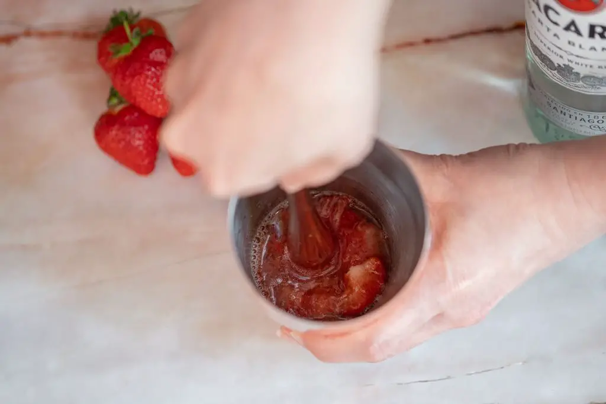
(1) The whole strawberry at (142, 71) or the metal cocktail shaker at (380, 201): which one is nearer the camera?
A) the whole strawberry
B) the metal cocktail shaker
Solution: B) the metal cocktail shaker
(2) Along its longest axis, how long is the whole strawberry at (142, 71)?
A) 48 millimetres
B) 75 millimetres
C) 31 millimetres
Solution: A) 48 millimetres
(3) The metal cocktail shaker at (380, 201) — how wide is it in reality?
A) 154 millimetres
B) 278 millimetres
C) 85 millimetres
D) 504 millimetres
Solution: C) 85 millimetres
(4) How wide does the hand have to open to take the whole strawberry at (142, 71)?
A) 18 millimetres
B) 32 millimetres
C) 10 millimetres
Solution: B) 32 millimetres
